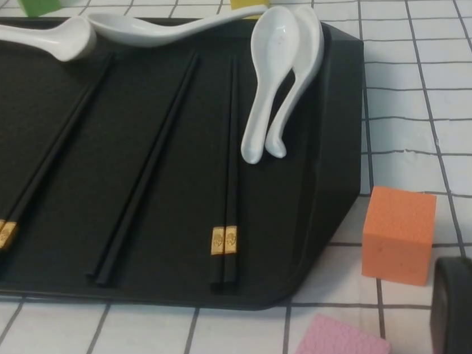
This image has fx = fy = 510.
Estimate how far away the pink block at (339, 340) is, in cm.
22.2
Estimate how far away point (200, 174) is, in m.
0.357
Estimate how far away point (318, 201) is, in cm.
29.4
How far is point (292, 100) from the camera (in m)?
0.379
